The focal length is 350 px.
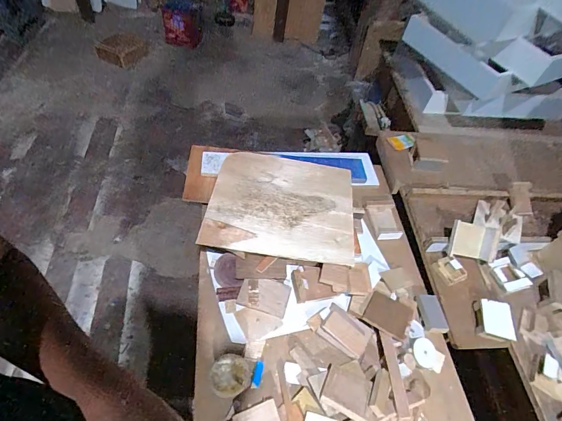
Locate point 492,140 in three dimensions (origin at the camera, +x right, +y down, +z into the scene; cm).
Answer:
(73.3, -24.3, 120.5)

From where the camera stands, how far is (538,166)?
107.0 centimetres

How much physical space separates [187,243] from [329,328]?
1095mm

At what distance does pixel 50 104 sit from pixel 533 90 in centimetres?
205.7

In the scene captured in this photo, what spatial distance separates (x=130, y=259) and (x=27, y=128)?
90.1 cm

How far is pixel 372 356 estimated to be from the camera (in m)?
0.705

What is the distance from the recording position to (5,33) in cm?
174.0

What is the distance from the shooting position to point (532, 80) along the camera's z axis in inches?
38.02

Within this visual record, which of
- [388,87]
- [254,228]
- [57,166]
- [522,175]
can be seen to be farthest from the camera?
[57,166]

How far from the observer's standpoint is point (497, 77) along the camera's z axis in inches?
38.02

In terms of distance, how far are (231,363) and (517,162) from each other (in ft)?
3.384

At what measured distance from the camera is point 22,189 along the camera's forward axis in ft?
5.434

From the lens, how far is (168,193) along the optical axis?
1.713m

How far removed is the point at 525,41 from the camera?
0.907 metres

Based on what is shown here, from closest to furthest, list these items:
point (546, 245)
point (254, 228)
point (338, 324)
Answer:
point (338, 324), point (254, 228), point (546, 245)

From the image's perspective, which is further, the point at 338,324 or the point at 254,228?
the point at 254,228

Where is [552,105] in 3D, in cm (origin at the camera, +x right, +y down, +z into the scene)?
(87.2, -33.6, 111.7)

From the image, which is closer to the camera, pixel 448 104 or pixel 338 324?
pixel 338 324

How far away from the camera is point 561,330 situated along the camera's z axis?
73.7 centimetres

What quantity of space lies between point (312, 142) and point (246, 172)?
1218 mm

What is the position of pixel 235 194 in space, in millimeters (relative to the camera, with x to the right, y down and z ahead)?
(-109, -37, 831)

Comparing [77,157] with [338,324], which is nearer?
[338,324]

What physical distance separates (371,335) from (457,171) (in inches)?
21.60
